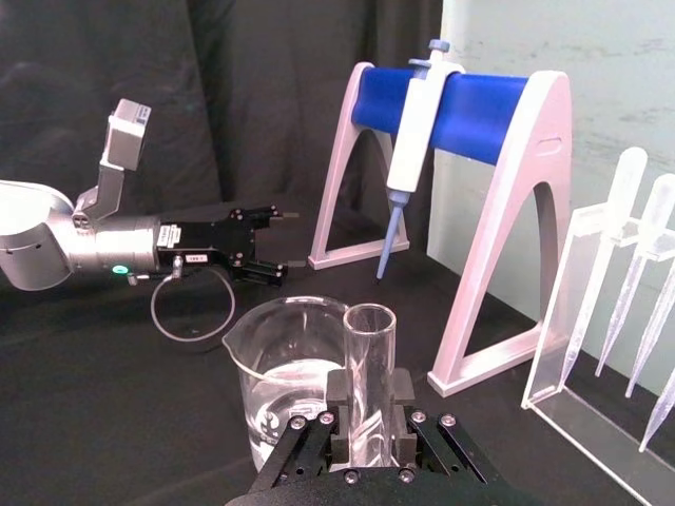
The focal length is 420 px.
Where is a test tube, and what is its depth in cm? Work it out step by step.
Pixel: (369, 322)
Edges: (347, 385), (391, 385)
Size in pixels = 391 - 347 = 44 px
Actual size: about 1.5 cm
Distance = focal length * actual size / size in pixels = 420 * 1.5 / 44 = 14.3 cm
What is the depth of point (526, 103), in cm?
30.0
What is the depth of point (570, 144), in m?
0.33
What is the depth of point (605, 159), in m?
0.65
